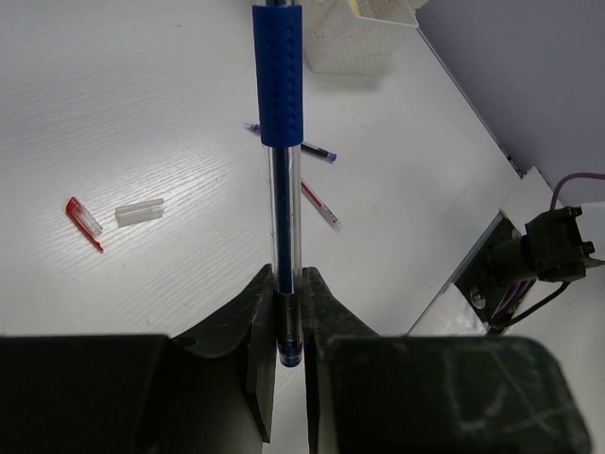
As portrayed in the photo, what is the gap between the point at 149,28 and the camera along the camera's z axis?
0.404m

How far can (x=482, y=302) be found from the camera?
0.523 metres

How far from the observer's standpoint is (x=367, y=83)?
0.563 m

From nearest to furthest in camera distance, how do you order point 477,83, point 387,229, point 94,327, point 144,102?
point 94,327 → point 144,102 → point 387,229 → point 477,83

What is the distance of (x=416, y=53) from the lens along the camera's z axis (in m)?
0.664

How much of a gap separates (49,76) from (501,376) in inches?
16.60

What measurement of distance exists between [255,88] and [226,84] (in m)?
0.038

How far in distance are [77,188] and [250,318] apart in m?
0.293

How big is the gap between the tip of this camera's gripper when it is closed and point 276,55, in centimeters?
9.0

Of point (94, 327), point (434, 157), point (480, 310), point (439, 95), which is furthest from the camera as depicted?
point (439, 95)

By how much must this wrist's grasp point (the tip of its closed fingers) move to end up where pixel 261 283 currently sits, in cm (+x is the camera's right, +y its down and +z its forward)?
(-0.8, 0.0, -3.0)

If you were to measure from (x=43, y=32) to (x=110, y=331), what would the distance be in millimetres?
287

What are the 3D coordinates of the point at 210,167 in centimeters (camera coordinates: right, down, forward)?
(-9.8, -6.7, 38.3)

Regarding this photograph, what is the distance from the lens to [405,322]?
0.445m

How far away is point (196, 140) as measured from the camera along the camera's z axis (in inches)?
15.18

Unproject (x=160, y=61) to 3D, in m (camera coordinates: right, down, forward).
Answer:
(-0.157, -0.184, 0.396)

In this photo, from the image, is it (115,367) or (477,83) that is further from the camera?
(477,83)

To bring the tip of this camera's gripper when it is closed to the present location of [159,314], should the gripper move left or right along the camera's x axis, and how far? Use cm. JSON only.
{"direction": "left", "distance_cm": 11.8}

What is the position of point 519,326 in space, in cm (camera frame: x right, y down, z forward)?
(32.0, 14.1, 54.8)

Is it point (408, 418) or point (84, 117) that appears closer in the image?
point (408, 418)

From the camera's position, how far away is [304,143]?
0.451 metres

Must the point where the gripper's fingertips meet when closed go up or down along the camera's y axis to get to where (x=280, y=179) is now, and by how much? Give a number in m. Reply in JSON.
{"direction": "up", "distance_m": 0.029}

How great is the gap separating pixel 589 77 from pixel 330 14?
0.476 metres

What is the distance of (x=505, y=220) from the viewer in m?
0.622

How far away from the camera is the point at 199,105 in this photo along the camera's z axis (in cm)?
40.2

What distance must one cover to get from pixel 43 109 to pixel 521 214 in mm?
702

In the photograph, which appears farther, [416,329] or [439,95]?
[439,95]
